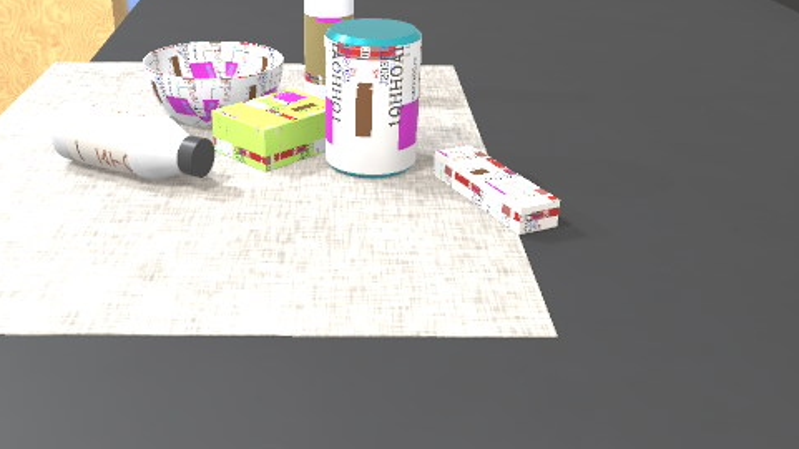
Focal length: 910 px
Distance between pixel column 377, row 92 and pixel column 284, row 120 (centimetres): 9
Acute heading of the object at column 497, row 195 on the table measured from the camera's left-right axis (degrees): 62
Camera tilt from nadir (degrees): 65
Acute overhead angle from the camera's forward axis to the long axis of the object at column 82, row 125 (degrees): 65
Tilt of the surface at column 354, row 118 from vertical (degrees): 0
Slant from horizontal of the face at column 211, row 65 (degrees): 70
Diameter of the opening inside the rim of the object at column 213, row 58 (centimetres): 12
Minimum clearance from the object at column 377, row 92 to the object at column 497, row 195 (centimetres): 2
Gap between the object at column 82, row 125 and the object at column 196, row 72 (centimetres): 6
